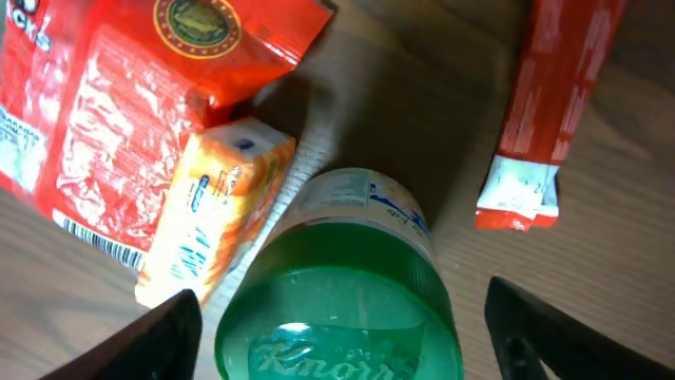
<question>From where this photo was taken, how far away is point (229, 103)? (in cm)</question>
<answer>Approximately 13.2cm.</answer>
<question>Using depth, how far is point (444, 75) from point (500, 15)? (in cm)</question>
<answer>Straight line: 2.9cm.</answer>
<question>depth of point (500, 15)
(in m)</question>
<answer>Maybe 0.131m.</answer>
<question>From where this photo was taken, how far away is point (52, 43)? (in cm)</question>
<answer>It's about 11.9cm away.</answer>
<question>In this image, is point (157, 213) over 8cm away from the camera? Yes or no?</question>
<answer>yes</answer>
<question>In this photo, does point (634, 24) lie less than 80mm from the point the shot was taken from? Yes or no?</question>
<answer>no</answer>
